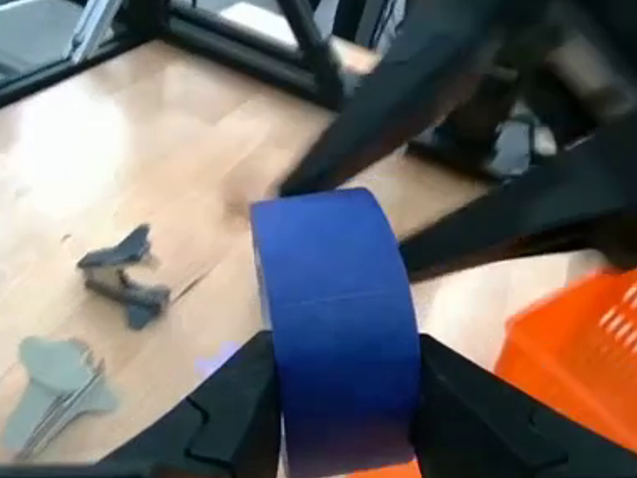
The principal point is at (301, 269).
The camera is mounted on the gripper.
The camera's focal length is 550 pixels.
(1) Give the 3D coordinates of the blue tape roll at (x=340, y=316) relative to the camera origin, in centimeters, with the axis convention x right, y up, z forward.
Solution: [0.7, -0.9, 9.2]
